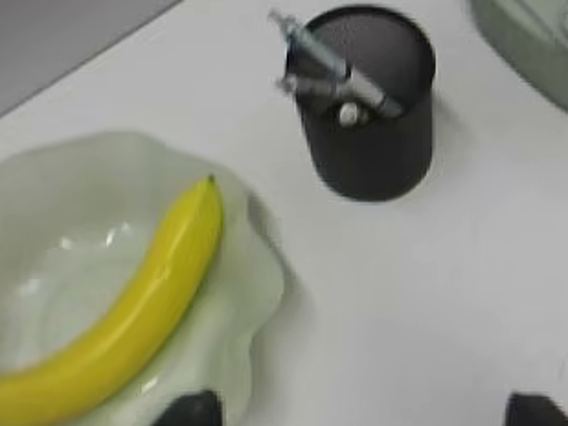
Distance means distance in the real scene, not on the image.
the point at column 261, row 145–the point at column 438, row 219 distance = 12.4 centimetres.
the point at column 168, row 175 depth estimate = 53.0 centimetres.
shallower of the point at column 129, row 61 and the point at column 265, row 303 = The point at column 265, row 303.
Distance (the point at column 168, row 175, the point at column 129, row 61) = 12.9 centimetres.
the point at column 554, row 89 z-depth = 53.9 centimetres.
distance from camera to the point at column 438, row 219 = 54.3 centimetres.
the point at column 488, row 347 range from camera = 50.7 centimetres.
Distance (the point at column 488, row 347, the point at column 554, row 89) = 16.3 centimetres.
